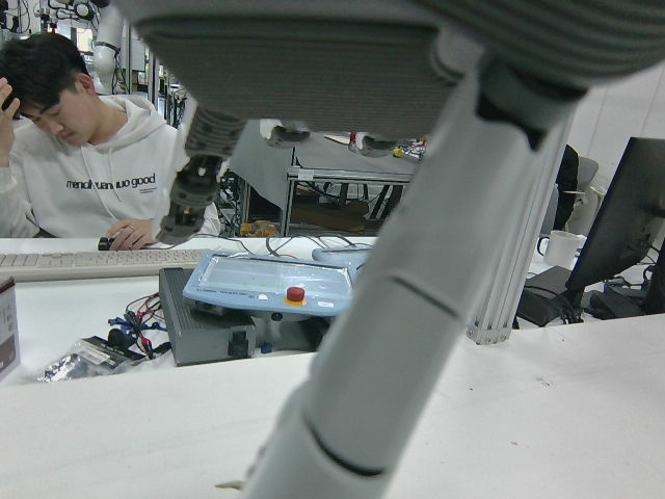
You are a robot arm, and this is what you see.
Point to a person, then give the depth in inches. (x=83, y=156), 46 inches
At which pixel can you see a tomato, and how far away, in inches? This image doesn't seem to have a tomato in it.
